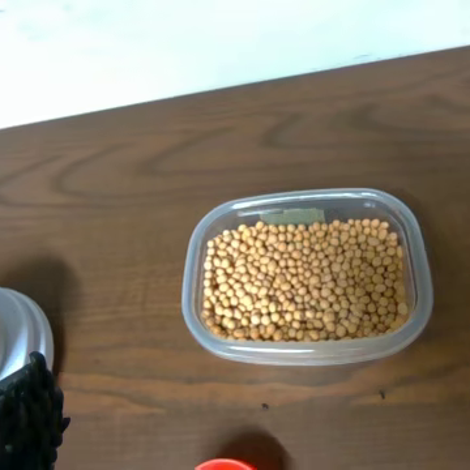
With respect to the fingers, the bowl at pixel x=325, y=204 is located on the right.
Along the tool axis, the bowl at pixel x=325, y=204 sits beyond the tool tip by 21.7 centimetres.
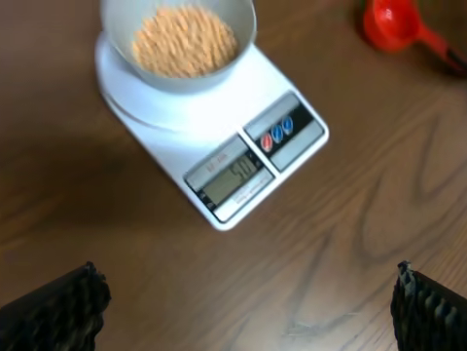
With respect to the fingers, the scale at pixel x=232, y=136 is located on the left.
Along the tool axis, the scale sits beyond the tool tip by 21.0 centimetres.
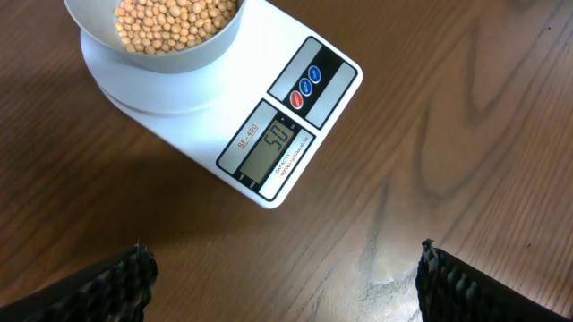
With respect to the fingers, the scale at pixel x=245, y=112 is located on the left.
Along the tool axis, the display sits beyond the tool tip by 14.9 centimetres.
